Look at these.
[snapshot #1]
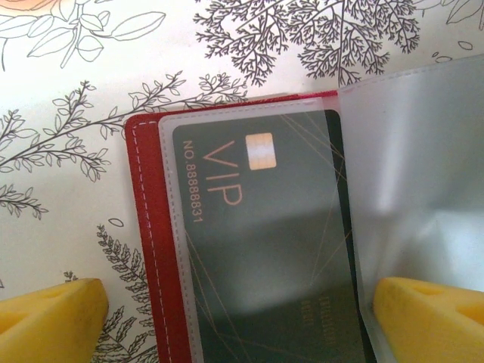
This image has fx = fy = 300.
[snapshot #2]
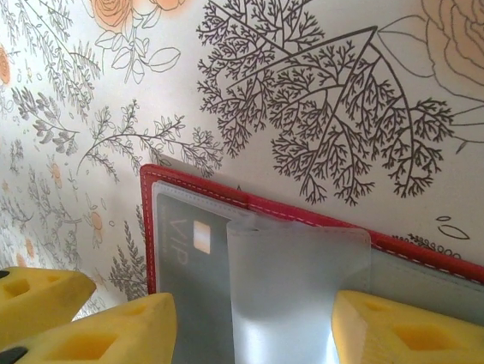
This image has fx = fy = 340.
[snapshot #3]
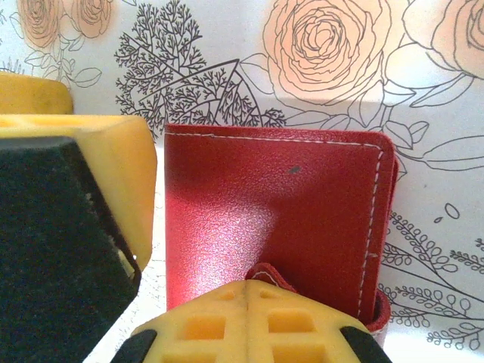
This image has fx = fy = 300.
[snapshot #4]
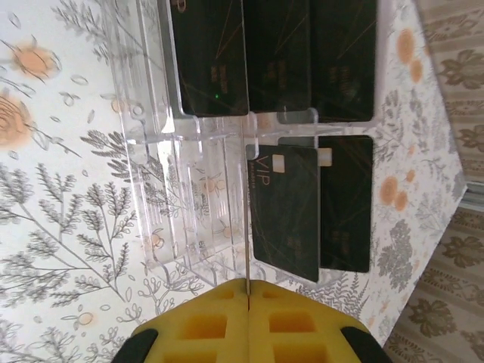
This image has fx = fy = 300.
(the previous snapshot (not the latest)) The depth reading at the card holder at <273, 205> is 8.4 centimetres.
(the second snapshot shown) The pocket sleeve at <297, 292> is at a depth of 9.2 centimetres.
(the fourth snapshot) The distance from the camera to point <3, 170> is 16.4 centimetres.
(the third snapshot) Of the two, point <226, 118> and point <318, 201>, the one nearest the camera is point <318, 201>.
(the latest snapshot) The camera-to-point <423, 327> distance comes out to 50.5 centimetres.
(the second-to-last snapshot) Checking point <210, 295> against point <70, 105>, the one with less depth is point <210, 295>.
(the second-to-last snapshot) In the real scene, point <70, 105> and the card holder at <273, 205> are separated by 12.3 centimetres, point to point.
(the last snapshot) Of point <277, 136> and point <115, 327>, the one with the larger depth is point <115, 327>.
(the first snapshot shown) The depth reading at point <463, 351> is 5.9 centimetres.
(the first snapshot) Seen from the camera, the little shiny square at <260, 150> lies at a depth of 9.2 centimetres.
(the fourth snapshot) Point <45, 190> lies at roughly 17.7 centimetres from the camera.
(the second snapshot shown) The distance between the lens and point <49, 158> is 23.6 centimetres.
